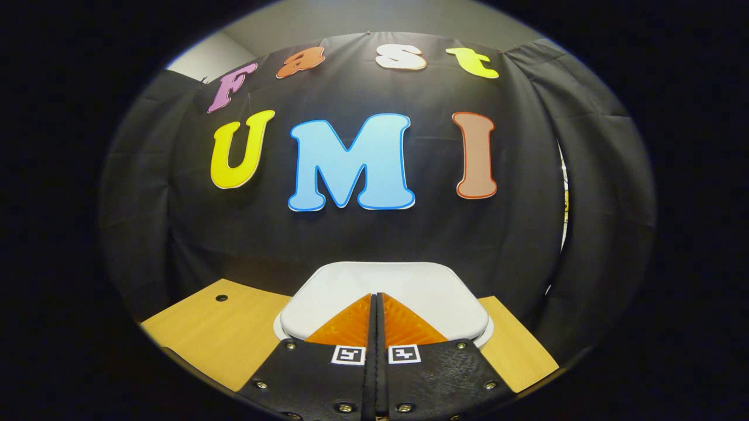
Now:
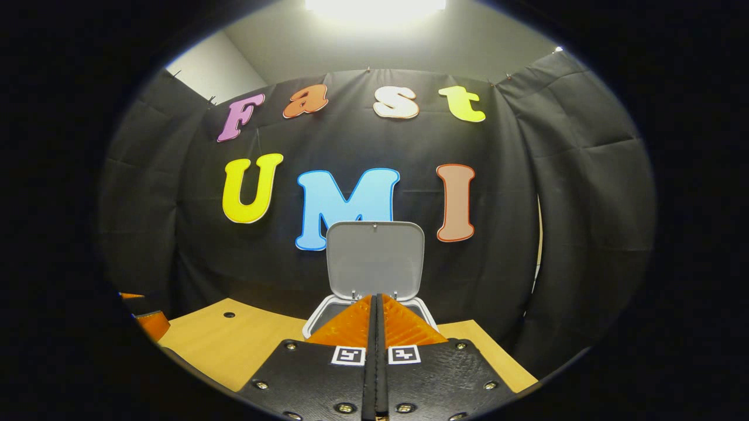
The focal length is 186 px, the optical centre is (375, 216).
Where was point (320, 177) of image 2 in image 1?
[317, 126]
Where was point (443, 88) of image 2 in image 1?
[450, 48]
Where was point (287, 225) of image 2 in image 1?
[278, 185]
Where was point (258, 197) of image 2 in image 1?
[246, 157]
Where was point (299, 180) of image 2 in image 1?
[293, 132]
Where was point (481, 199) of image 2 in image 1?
[502, 154]
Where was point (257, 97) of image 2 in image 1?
[249, 67]
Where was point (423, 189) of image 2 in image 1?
[438, 136]
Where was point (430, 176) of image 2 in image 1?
[445, 123]
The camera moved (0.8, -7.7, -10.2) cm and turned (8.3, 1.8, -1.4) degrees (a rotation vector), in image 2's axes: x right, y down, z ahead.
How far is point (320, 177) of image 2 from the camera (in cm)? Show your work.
In image 1: (317, 126)
Lens distortion: too large to triangulate
Depth ≈ 58.8 cm
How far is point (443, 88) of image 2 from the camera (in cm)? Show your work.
In image 1: (450, 48)
Lens distortion: too large to triangulate
Depth ≈ 62.8 cm
